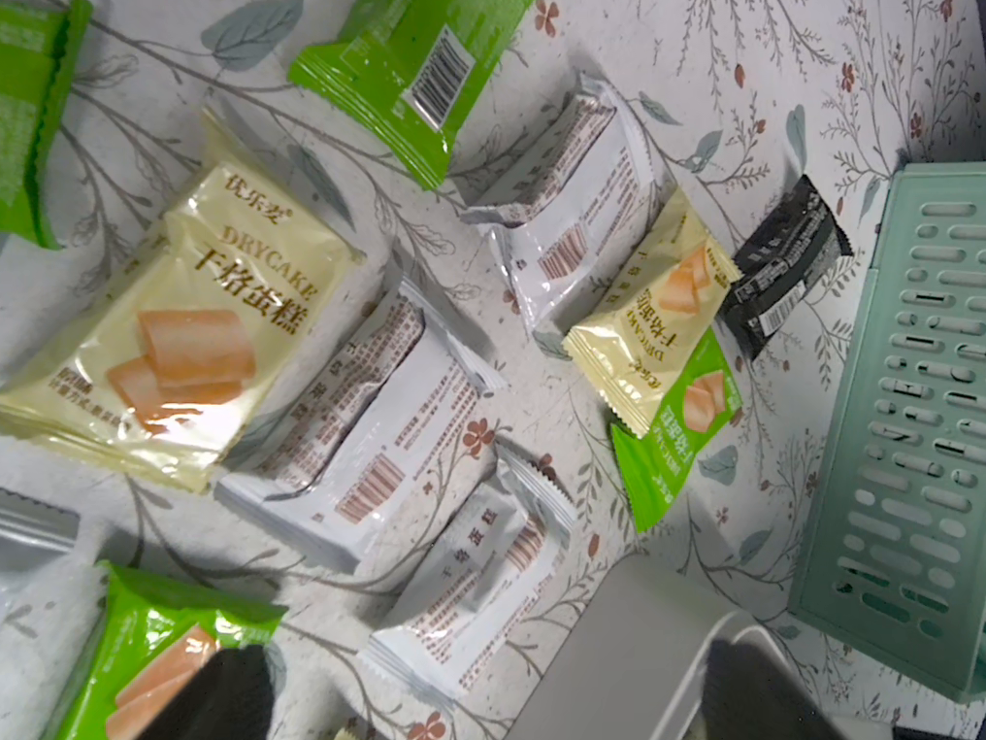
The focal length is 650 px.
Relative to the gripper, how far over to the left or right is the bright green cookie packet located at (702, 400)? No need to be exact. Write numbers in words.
ten centimetres to the right
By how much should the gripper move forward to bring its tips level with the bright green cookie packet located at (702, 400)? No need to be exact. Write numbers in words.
eighteen centimetres
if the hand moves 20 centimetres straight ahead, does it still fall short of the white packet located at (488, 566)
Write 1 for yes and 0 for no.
0
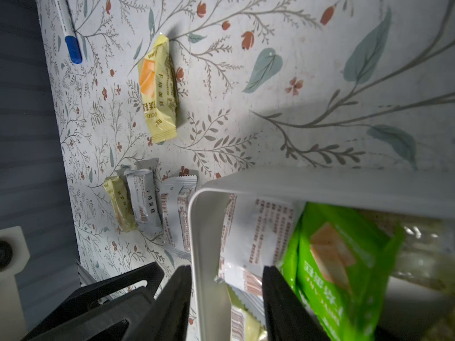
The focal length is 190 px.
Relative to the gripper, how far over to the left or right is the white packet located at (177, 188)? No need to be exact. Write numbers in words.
five centimetres to the left
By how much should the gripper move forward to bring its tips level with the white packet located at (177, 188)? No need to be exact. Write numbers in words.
ten centimetres
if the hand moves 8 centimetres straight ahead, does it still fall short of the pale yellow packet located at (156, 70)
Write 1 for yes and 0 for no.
1
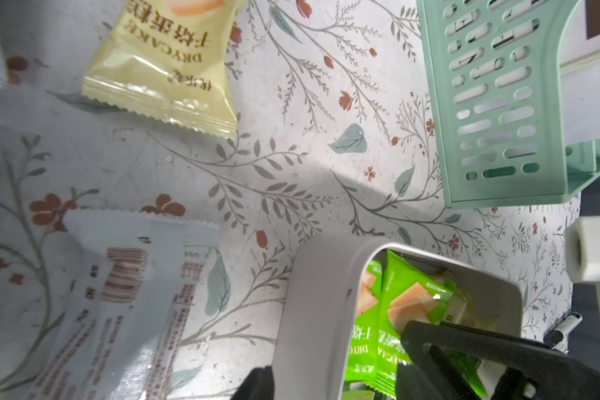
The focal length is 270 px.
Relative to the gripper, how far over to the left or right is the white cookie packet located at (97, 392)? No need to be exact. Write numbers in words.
nine centimetres to the left
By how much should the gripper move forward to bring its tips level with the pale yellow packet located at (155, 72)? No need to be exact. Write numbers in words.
six centimetres
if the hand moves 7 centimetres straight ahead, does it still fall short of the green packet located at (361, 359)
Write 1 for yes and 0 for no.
0
